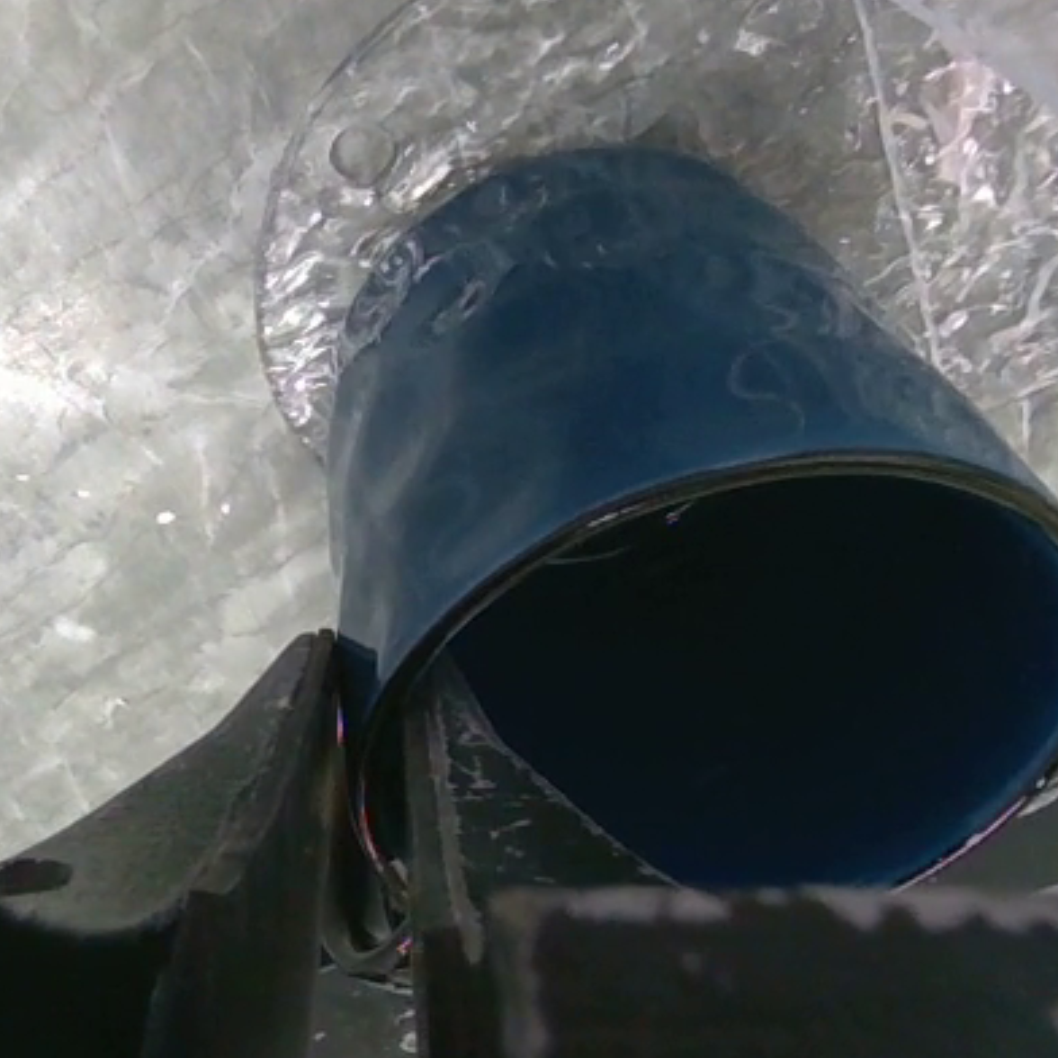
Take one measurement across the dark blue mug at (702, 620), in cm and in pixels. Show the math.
Actual span ≈ 11.5 cm
Endpoints: (373, 278), (937, 863)
Span in the image = sqrt((937 - 373)^2 + (863 - 278)^2) = 813 px
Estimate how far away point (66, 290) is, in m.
0.18
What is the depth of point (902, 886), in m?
0.16
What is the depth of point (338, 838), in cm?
13.3
